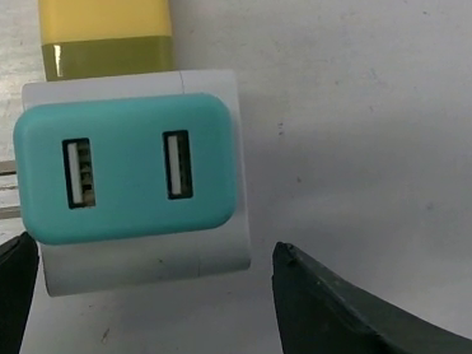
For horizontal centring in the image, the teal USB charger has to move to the right.
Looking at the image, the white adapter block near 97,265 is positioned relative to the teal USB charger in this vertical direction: down.
